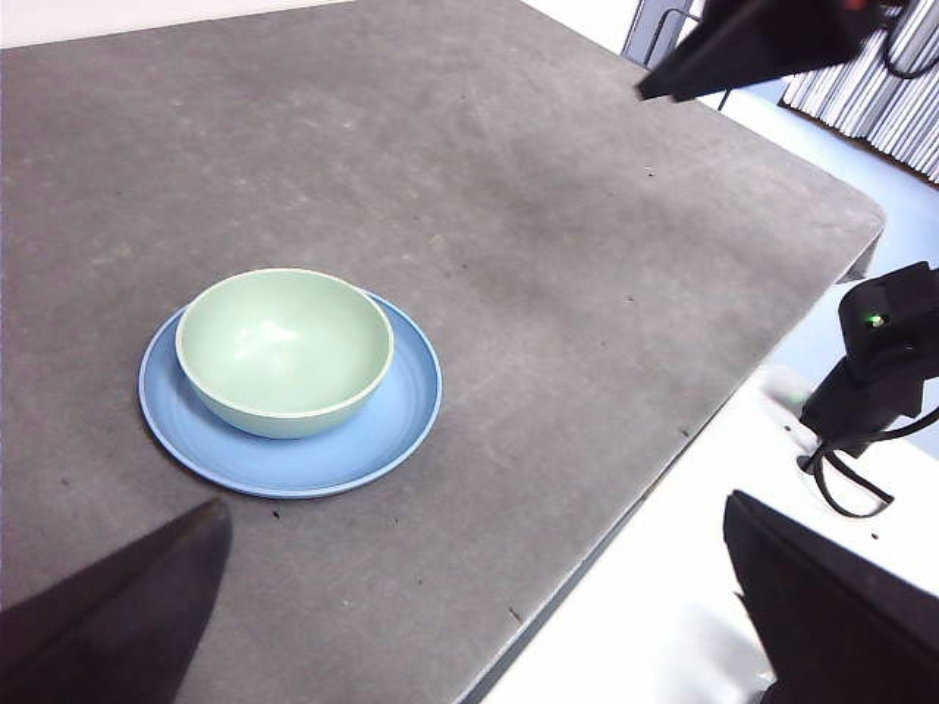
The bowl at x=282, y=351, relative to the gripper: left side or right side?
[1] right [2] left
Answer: [2] left
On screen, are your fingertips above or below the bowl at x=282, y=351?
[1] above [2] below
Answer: [2] below
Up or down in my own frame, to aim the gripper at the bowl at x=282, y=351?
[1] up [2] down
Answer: [2] down
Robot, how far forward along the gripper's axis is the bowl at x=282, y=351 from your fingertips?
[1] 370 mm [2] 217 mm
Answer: [1] 370 mm
